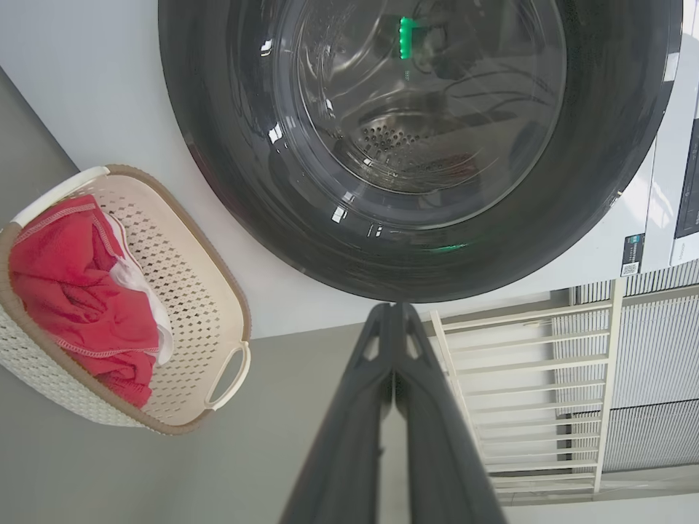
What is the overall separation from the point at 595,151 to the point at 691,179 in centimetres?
14.4

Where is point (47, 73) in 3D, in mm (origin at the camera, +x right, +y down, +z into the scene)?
(-342, -214, 436)

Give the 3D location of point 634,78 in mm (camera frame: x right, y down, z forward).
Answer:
(264, -173, 302)

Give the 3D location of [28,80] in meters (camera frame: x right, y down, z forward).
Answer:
(-0.371, -0.211, 0.444)

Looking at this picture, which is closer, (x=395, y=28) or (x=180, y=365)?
(x=395, y=28)

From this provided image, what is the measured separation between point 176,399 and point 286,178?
348mm

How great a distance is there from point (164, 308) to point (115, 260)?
96mm

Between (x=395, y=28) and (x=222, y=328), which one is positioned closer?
(x=395, y=28)

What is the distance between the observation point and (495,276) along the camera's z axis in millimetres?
426

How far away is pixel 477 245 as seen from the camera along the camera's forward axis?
0.431m

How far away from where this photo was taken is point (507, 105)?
0.390 m

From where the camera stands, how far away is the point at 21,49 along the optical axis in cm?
43.0

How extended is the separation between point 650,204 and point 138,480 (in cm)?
78.2

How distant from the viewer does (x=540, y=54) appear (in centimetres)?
34.1

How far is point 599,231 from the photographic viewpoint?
16.11 inches

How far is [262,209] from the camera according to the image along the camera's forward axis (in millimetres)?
440

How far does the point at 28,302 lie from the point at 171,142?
222 mm

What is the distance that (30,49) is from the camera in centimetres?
42.8

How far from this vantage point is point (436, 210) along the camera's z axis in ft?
1.527

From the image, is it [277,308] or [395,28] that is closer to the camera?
[395,28]

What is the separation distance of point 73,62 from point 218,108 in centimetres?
18.6
